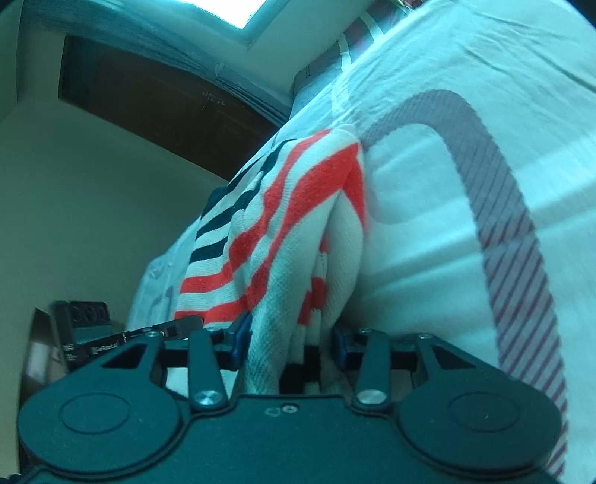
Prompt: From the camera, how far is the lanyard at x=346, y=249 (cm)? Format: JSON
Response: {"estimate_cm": null}

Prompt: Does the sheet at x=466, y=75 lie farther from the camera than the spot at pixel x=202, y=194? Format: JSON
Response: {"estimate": false}

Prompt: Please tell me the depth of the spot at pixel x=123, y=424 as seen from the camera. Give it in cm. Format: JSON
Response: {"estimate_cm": 4.4}

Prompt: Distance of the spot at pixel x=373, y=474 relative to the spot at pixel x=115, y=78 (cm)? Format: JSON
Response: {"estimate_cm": 242.1}

